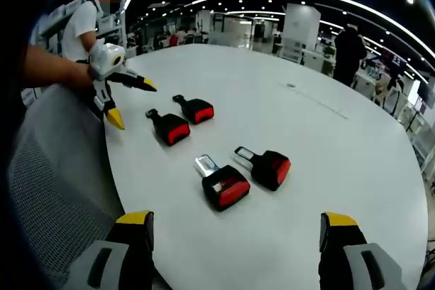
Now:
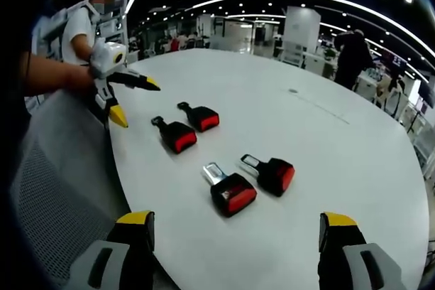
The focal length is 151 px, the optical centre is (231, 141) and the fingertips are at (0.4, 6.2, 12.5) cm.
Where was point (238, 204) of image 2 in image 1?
[231, 197]
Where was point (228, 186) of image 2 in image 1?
[220, 179]
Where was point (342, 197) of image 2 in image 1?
[339, 193]
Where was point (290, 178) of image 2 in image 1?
[286, 172]
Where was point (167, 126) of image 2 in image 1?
[161, 119]
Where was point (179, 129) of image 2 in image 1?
[172, 121]
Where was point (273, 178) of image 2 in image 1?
[268, 171]
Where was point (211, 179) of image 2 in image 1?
[203, 171]
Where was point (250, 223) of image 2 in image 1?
[245, 218]
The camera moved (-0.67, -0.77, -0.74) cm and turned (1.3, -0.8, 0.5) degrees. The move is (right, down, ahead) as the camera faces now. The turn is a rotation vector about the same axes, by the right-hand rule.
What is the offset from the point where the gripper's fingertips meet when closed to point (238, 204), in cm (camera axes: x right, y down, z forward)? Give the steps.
In image 1: (231, 197)
Lens distortion: small
Corrected for the turn = (231, 197) rotated by (-1.3, 0.8, -0.5) degrees = (234, 201)
Shift in x = 234 - 238 = -4 px, too small to triangulate
Depth by eye ≈ 18.3 cm
Right of the camera ≈ 1.0 cm
Down from the camera ≈ 8.0 cm
From the fingertips = (right, down, depth) - fingertips = (1.0, 8.0, 18.3) - (0.4, 6.2, 12.5) = (0.6, 1.8, 5.8) cm
If I closed now, would that point be between the fingertips? no
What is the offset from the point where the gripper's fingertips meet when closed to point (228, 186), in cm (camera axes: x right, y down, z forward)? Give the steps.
In image 1: (220, 179)
Lens distortion: small
Corrected for the turn = (220, 179) rotated by (-1.3, 0.8, -0.5) degrees = (222, 183)
Shift in x = 222 - 228 = -6 px, too small to triangulate
Depth by eye ≈ 19.4 cm
Right of the camera = (x - centre x) × depth / focal length = (228 - 231) × 19.4 / 151 = -0.4 cm
Down from the camera = (y - centre y) × depth / focal length = (186 - 141) × 19.4 / 151 = 5.8 cm
From the fingertips = (right, down, depth) - fingertips = (-0.4, 5.8, 19.4) - (0.4, 6.2, 12.5) = (-0.8, -0.4, 6.9) cm
If I closed now, would that point be between the fingertips? no
